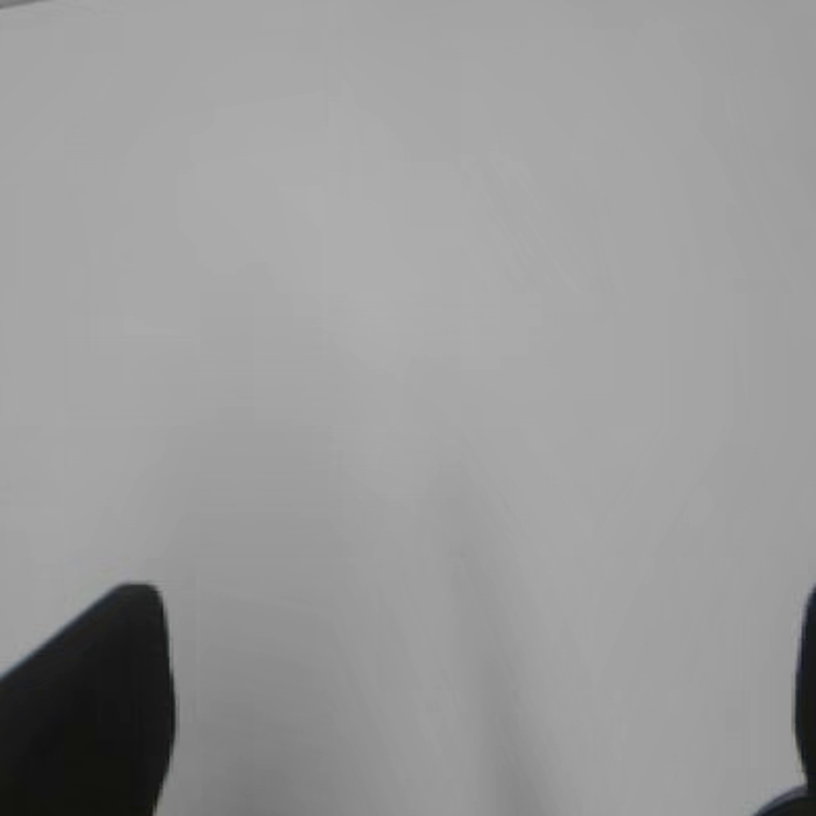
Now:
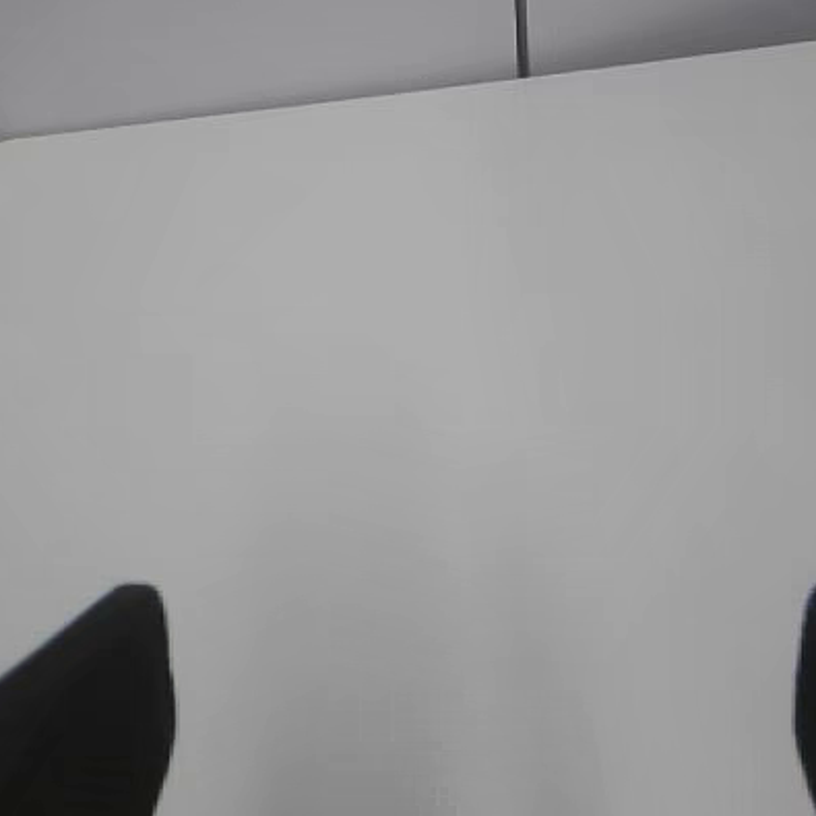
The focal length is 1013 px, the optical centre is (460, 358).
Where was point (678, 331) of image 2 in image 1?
[568, 214]
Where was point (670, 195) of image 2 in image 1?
[551, 64]
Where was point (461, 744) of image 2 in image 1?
[373, 672]
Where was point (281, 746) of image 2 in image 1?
[185, 695]
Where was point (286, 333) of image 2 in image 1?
[148, 247]
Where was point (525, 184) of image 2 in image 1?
[397, 61]
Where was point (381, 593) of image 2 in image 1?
[277, 523]
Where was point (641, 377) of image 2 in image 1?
[533, 266]
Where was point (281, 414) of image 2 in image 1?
[152, 337]
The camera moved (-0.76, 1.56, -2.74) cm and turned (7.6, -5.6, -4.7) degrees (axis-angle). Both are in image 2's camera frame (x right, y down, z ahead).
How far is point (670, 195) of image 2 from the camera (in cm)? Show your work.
In image 1: (551, 64)
Lens distortion: small
Without the rotation = (551, 64) rotated by (-7.6, 5.6, 4.7) degrees = (666, 214)
Parallax in y = 214 − 195 = 19 px
Pixels from centre = 214 − 358 = -144 px
Depth = (focal length × move down − pixels from centre × move ahead) ÷ parallax = (1013 × 1.56 − (-144) × (-2.74)) ÷ 19 = (1580.28 − 394.56) ÷ 19 = 1185.72 ÷ 19 = 62.4 cm
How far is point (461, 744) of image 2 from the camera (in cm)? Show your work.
In image 1: (373, 672)
Lens distortion: small
Without the rotation = (373, 672) rotated by (-7.6, 5.6, 4.7) degrees = (438, 820)
Parallax in y = 820 − 744 = 76 px
Pixels from centre = 820 − 358 = 462 px
Depth = (focal length × move down − pixels from centre × move ahead) ÷ parallax = (1013 × 1.56 − 462 × (-2.74)) ÷ 76 = (1580.28 − (-1265.88)) ÷ 76 = 2846.16 ÷ 76 = 37.4 cm
